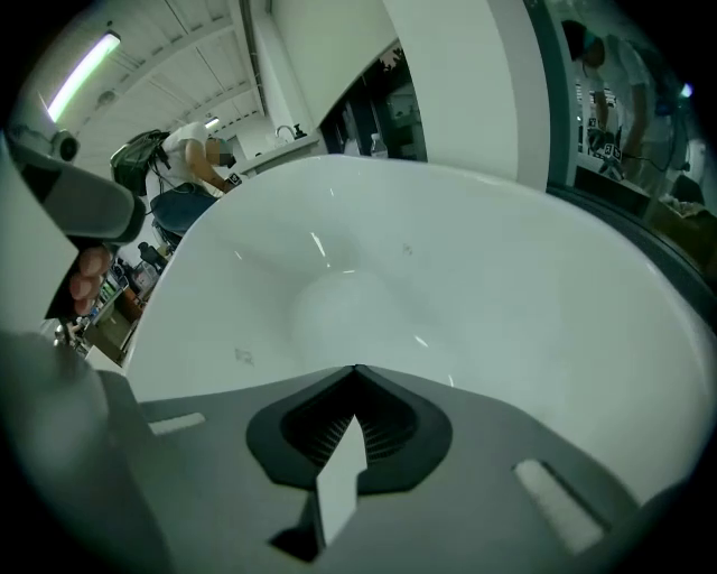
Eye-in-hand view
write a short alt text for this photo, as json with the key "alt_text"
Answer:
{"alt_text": "fisheye view from a grey gripper over a large glossy white basin, with a person wearing a backpack bending over in the background"}
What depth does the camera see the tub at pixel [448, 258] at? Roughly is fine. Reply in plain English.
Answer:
The range from the camera to the tub at pixel [448, 258] is 32 cm.
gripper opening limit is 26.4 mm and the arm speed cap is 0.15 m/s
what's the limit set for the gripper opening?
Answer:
the gripper opening limit is 26.4 mm.
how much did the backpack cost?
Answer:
can't tell from a photo
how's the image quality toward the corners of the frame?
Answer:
the corners fade to black and the view is heavily warped by the fisheye lens.
